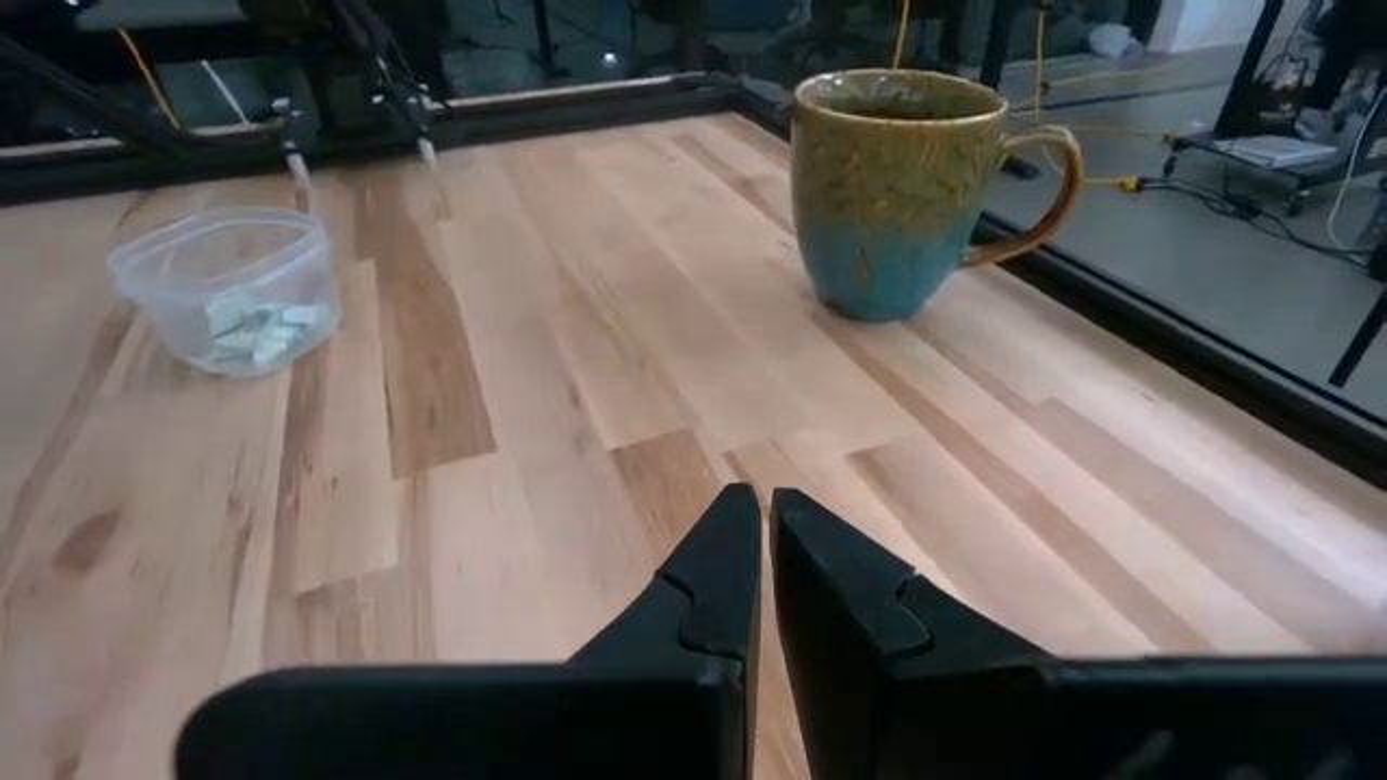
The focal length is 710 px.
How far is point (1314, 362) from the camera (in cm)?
184.9
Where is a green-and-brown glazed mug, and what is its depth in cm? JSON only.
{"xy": [902, 144], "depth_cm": 31.3}
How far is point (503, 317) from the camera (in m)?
0.398
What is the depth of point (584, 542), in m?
0.263
